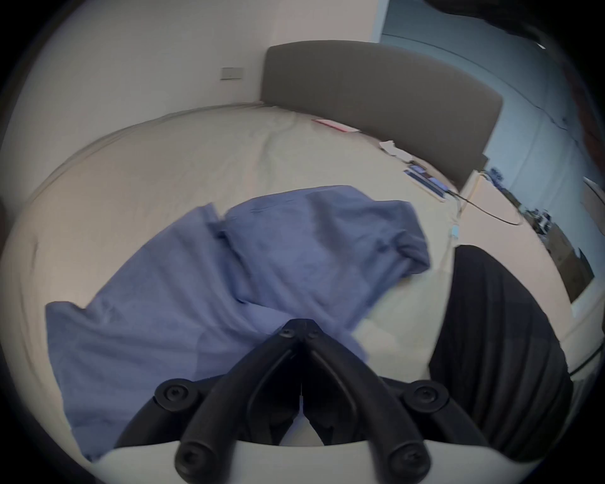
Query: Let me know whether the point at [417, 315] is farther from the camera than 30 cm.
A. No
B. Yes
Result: A
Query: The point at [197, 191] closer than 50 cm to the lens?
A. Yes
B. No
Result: A
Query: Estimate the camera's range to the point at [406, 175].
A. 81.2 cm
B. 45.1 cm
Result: B
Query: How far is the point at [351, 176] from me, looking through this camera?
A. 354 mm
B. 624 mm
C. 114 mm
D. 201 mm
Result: A
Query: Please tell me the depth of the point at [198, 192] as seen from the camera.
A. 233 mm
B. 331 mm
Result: A
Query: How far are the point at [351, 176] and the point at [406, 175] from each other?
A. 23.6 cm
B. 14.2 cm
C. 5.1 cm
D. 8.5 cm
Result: A
